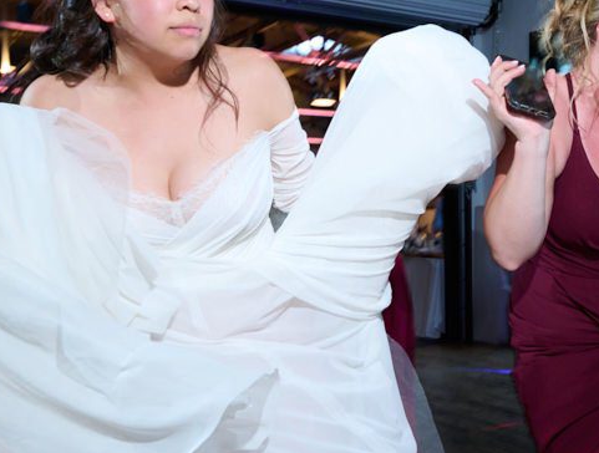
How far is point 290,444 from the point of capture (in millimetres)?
1443

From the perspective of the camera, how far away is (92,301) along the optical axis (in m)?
1.35

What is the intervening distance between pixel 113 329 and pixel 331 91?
288 inches

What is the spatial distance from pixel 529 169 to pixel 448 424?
3.59m

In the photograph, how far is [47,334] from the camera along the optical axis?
4.11 feet

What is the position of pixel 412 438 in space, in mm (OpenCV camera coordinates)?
(208, 390, 1572)

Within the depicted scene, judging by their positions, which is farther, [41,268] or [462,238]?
[462,238]

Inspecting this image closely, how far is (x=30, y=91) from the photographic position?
1643mm

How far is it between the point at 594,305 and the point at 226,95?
0.88 m

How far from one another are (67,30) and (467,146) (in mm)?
781

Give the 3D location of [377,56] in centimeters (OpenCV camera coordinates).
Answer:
(14, -31, 161)

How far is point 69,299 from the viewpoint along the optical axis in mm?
1287

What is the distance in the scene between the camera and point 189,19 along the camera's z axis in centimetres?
158

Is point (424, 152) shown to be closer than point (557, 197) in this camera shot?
Yes

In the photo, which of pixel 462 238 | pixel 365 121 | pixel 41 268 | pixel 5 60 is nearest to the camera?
pixel 41 268

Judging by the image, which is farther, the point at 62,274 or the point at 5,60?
the point at 5,60

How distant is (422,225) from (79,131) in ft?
26.6

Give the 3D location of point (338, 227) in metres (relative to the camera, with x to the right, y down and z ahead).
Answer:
(0.07, 0.00, 1.51)

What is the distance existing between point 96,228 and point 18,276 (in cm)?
15

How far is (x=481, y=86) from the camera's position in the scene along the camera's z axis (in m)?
1.57

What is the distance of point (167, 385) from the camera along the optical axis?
1290mm

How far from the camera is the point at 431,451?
1745 millimetres

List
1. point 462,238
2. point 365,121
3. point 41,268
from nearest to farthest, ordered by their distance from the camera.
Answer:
1. point 41,268
2. point 365,121
3. point 462,238
